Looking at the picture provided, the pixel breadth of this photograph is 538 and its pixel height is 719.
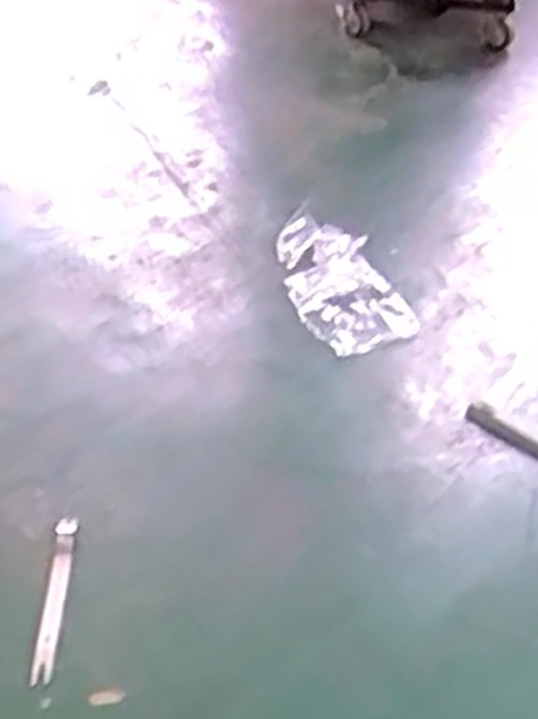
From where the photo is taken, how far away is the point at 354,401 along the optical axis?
166.6 cm

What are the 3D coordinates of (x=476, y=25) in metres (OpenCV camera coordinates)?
(0.427, -0.688, 2.254)

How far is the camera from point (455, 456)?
160.4 centimetres

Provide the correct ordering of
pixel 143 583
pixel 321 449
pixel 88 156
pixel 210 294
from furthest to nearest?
pixel 88 156 > pixel 210 294 > pixel 321 449 > pixel 143 583

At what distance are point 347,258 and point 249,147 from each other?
16.18 inches

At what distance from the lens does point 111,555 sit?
1494mm

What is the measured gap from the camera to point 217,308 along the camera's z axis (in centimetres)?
181.4

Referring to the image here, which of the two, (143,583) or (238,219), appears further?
(238,219)

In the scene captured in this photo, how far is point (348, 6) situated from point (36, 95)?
2.213 feet

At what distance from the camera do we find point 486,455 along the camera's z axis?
5.249 ft

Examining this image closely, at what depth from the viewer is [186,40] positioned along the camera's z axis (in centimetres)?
235.7

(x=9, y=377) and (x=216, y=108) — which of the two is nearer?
(x=9, y=377)

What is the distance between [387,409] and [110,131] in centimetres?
82.4

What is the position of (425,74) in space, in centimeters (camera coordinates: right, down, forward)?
(32.7, -60.0, 231.5)

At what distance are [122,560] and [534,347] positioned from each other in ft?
2.31

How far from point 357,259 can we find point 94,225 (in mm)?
466

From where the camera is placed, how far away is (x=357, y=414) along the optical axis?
1.66m

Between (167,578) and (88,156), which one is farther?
(88,156)

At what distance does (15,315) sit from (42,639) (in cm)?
57.6

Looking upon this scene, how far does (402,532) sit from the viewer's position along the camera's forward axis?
1.57 meters

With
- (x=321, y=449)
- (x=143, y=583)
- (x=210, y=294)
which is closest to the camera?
(x=143, y=583)

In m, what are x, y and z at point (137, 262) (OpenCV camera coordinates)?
(-0.218, -0.162, 1.879)

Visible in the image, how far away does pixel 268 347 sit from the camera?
1.75 m
